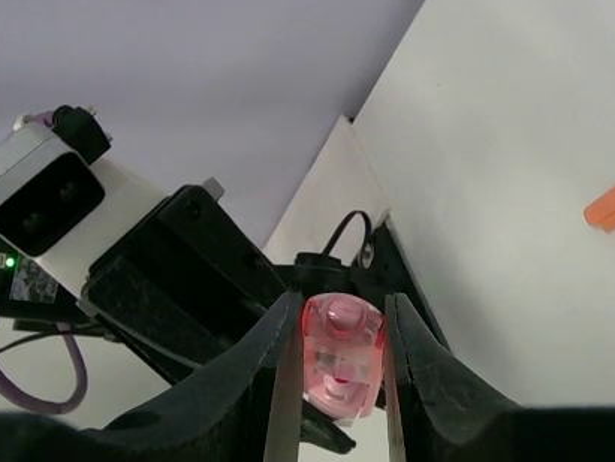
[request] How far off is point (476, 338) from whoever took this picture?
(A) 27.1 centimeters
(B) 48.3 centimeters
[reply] (B) 48.3 centimeters
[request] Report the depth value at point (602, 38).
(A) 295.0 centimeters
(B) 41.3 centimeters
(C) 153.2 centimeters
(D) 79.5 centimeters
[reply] (B) 41.3 centimeters
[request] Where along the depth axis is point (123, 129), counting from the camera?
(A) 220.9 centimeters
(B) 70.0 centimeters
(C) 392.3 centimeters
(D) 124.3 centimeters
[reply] (B) 70.0 centimeters
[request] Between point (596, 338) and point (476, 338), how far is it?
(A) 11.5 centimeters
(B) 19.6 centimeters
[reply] (A) 11.5 centimeters
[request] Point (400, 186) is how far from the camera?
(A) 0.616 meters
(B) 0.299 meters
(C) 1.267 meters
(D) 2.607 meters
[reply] (A) 0.616 meters
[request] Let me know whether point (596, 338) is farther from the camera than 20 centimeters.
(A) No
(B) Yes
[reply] (B) Yes
